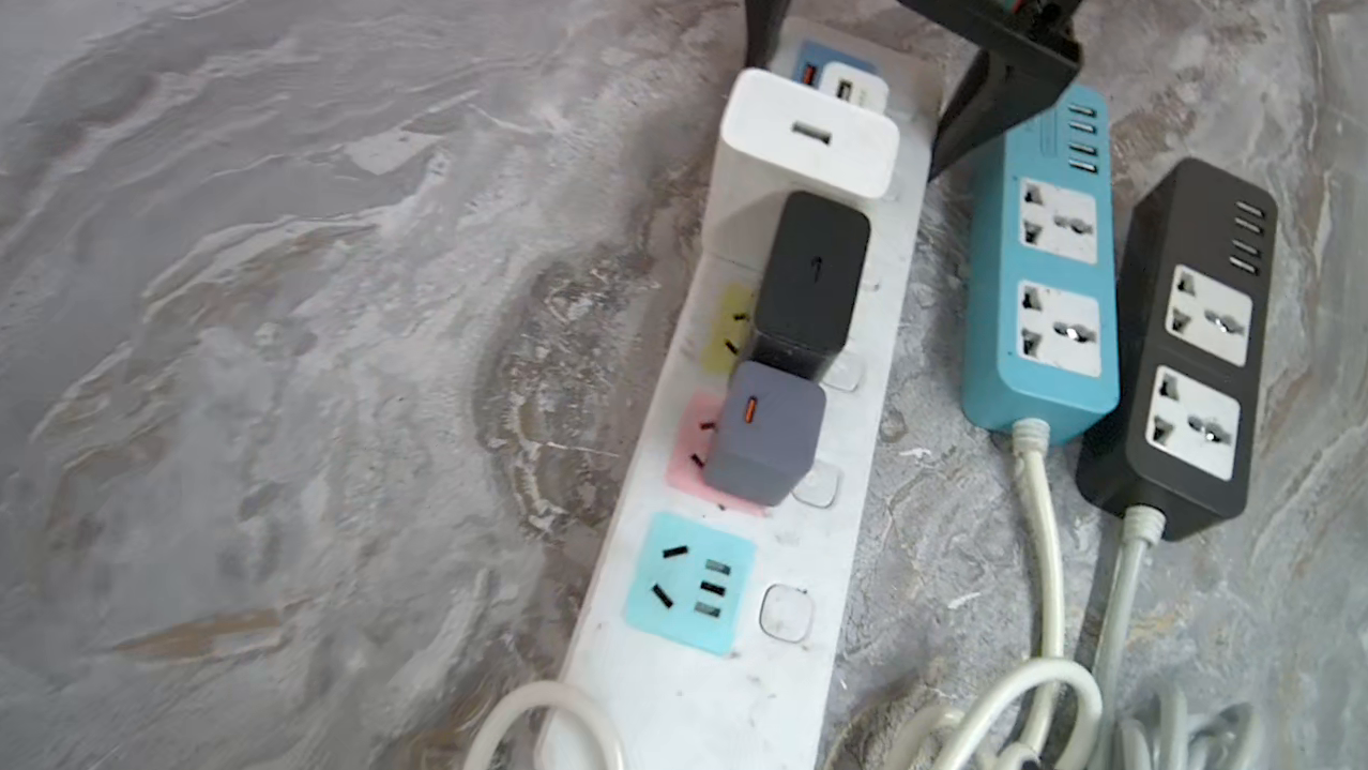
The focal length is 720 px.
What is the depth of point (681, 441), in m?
0.238
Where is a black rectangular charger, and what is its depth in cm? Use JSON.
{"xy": [809, 275], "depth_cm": 21.3}
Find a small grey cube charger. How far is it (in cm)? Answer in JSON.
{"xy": [764, 436], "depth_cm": 20.6}
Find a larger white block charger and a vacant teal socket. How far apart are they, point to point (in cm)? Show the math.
Larger white block charger: at (809, 148), depth ≈ 22.1 cm
Vacant teal socket: at (690, 586), depth ≈ 22.2 cm
Gap in the image plane ≈ 13.1 cm
Depth gap = 22.2 - 22.1 = 0.1 cm
Straight-line distance = √(gap in the image plane² + depth gap²) = √(13.1² + 0.1²) = 13.1 cm
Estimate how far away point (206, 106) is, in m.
0.296
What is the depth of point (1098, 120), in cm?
32.7
